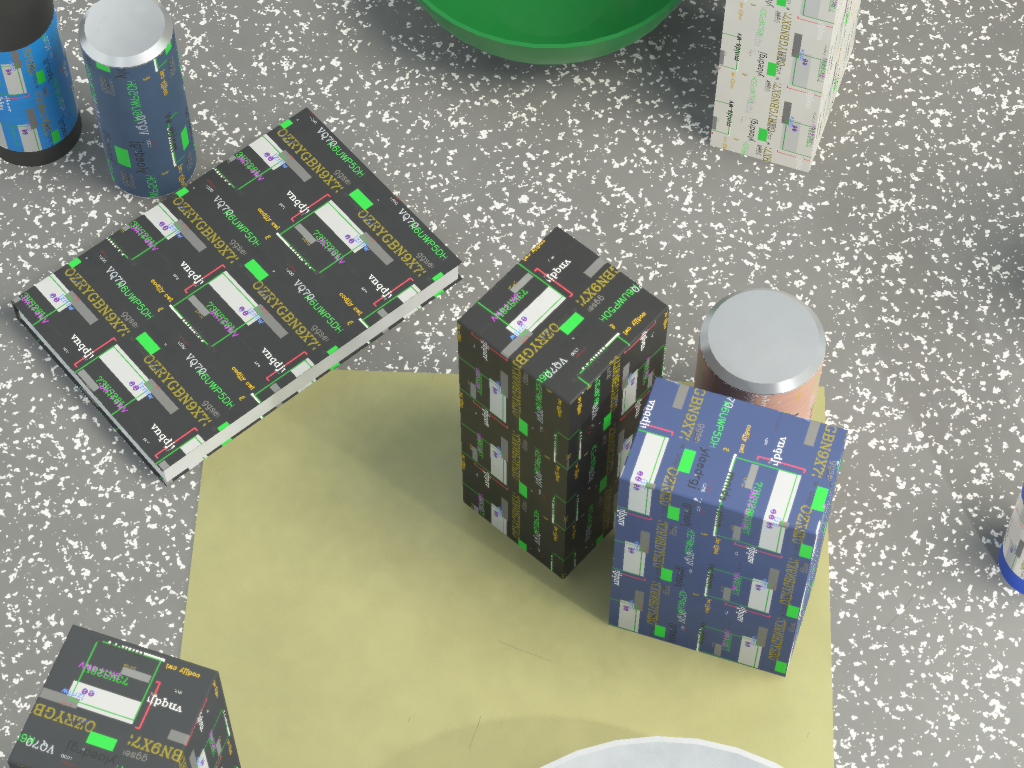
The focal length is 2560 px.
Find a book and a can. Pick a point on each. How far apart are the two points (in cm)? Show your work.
Book: at (236, 294), depth: about 147.5 cm
Can: at (138, 95), depth: about 144.2 cm
Gap across the image: about 12.3 cm
Depth gap = 147.5 - 144.2 = 3.3 cm
Total distance = sqrt(gap across the image^2 + depth gap^2) = sqrt(12.3^2 + 3.3^2) = 12.7 cm
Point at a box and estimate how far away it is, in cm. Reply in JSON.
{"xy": [555, 396], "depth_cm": 124.2}
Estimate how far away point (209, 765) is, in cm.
119.9
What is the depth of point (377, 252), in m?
1.490
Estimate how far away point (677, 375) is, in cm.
146.8
